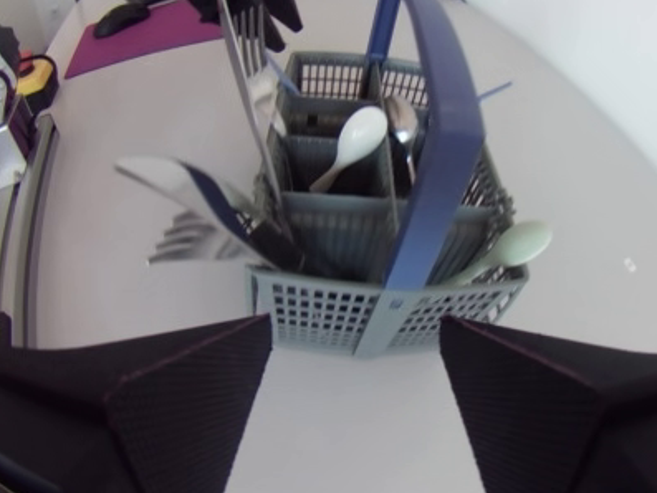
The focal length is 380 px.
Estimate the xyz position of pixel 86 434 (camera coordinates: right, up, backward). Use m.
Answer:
(-0.038, -0.030, -0.044)

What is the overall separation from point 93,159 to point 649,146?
85.7 cm

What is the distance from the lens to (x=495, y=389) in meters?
0.08

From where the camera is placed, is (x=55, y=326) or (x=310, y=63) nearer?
(x=55, y=326)

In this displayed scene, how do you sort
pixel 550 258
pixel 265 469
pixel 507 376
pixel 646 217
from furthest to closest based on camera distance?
pixel 646 217
pixel 550 258
pixel 265 469
pixel 507 376

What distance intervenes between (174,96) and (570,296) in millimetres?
523

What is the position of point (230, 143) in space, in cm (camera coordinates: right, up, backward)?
(-10.9, 11.2, -39.4)

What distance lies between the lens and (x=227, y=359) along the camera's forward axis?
93 mm

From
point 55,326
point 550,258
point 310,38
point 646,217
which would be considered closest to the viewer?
point 55,326

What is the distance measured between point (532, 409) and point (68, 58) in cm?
78.1

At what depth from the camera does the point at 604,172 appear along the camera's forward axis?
1.428 feet

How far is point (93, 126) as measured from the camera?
1.316ft

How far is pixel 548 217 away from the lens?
1.223 ft

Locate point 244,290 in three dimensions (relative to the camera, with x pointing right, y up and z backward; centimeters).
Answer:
(-6.9, -3.6, -30.1)

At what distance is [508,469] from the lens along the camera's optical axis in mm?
70

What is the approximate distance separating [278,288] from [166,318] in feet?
0.42

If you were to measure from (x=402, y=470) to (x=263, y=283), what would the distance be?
16.5cm

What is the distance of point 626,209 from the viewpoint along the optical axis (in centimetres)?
39.7

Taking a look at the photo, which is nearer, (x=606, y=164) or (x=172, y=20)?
(x=606, y=164)

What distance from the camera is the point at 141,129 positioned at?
40.1 cm

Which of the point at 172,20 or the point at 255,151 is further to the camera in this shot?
the point at 172,20

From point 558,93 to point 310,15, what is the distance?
487 millimetres

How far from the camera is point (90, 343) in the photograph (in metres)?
0.26
